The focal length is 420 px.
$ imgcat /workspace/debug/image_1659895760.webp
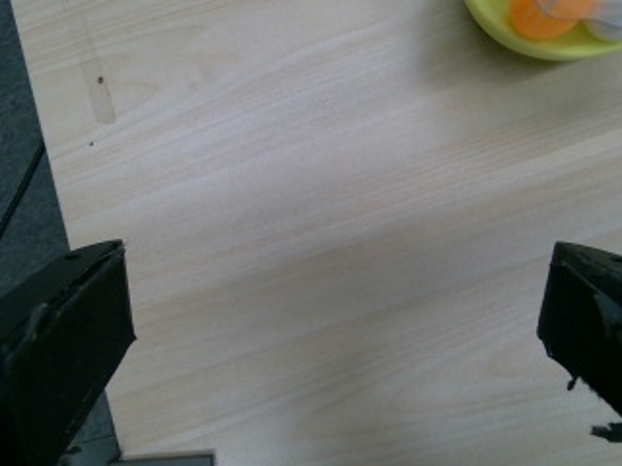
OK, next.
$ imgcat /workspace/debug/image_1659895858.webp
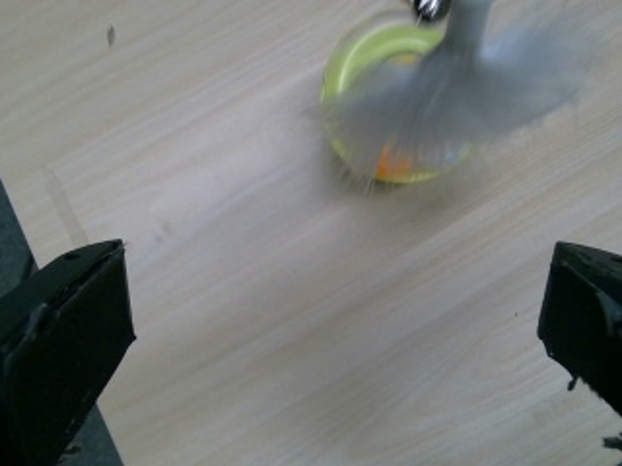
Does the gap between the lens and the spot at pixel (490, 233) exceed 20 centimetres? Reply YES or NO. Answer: YES
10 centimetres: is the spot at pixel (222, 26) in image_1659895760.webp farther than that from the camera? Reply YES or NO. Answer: YES
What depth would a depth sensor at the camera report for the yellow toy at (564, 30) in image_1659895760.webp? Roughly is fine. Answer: 16 centimetres
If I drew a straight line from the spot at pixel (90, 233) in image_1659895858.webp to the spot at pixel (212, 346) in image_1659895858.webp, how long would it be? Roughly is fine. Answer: 11 centimetres
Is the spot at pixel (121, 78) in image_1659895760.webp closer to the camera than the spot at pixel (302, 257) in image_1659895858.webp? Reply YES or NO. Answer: YES
